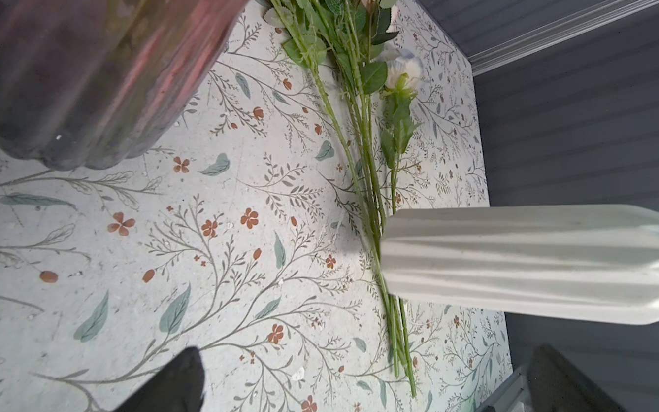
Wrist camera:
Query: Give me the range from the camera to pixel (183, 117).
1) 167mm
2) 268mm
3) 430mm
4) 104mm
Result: 2) 268mm
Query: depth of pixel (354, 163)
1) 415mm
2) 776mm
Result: 1) 415mm
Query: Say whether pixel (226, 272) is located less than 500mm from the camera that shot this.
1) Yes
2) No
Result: 1) Yes
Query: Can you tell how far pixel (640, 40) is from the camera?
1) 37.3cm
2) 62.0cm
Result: 2) 62.0cm
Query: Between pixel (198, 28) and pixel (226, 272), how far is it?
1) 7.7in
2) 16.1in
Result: 1) 7.7in
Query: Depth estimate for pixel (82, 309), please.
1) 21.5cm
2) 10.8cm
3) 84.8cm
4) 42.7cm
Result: 1) 21.5cm
